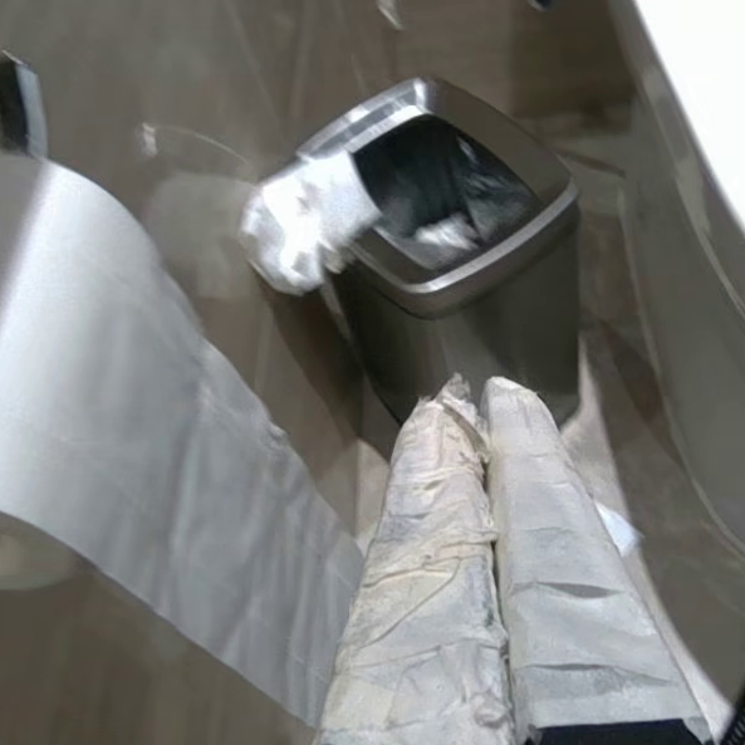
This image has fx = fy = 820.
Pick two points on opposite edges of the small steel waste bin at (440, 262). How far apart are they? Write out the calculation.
True size ≈ 20.4 cm
Edges: (336, 290), (576, 226)
Size in pixels = sqrt((576 - 336)^2 + (290 - 226)^2) = 248 px
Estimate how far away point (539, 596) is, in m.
0.090
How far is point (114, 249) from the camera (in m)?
0.236
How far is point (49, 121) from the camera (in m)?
0.393
